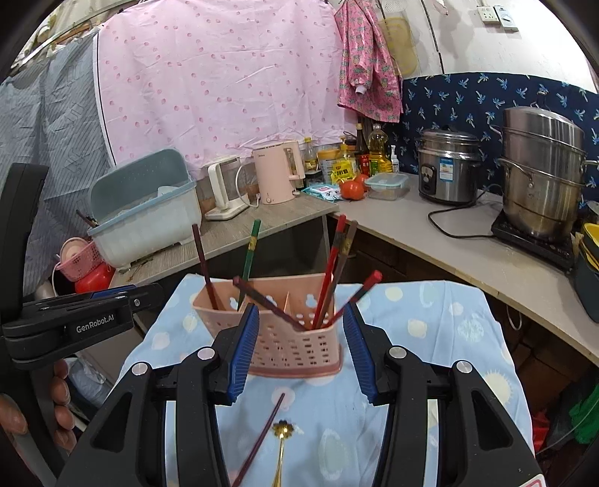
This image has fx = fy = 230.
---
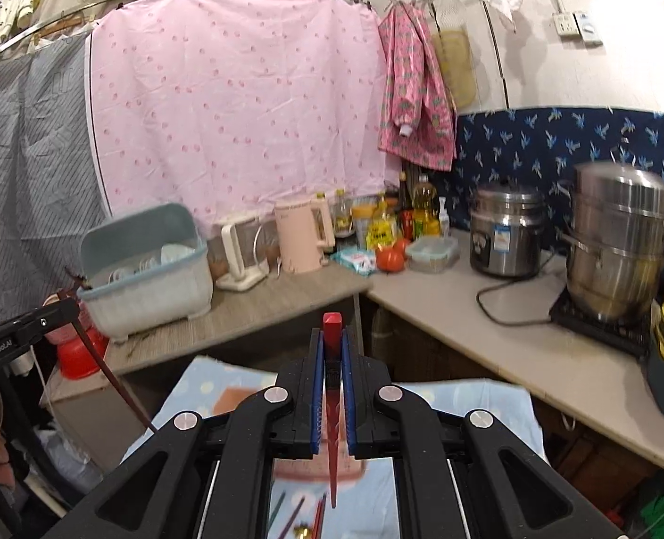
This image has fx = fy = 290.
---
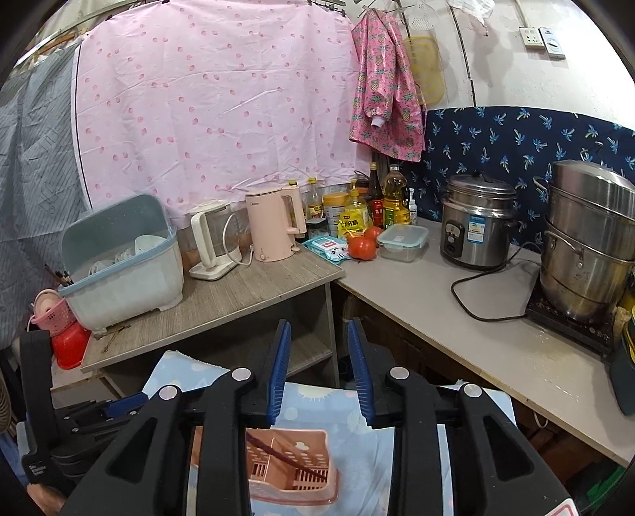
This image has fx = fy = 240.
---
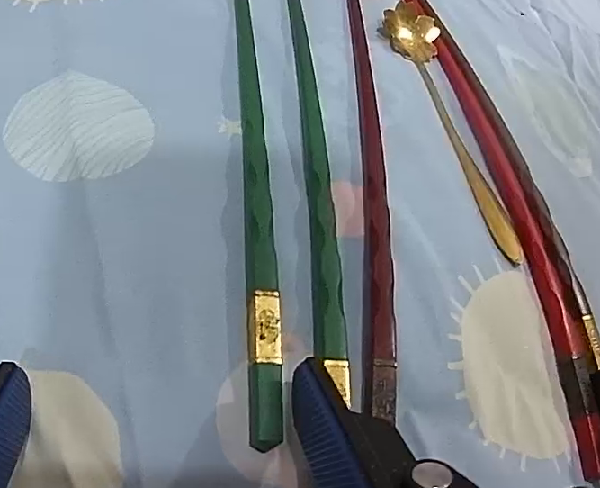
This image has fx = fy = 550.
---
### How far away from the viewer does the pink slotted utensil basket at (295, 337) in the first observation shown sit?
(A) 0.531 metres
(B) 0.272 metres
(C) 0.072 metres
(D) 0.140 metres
B

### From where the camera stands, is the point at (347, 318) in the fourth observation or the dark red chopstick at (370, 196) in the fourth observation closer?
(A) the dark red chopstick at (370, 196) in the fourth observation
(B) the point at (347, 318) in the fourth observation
B

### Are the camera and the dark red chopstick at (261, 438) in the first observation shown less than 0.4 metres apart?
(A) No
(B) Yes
B

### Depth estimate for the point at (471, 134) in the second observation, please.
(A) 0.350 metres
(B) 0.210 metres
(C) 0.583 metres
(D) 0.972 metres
D

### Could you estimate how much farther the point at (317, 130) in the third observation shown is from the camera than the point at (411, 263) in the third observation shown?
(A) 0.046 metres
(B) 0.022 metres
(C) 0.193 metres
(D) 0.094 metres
C

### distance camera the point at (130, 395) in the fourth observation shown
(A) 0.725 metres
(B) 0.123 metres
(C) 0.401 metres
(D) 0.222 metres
B

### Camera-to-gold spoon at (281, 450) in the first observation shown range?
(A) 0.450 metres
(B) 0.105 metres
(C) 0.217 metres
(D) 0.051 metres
C

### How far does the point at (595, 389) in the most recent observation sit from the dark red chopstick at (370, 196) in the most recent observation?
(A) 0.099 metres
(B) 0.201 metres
A

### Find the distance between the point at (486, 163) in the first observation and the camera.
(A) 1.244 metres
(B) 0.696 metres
B

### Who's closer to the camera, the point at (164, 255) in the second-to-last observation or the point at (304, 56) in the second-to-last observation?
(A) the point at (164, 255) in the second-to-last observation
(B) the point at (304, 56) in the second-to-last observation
A

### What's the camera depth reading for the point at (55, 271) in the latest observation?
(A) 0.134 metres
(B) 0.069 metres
A

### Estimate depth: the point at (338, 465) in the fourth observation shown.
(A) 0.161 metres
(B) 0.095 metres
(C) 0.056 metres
B

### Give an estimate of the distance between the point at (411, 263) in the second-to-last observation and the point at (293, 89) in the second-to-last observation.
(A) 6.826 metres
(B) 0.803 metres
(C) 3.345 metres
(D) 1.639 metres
B

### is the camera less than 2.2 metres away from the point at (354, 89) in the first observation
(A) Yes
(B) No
A

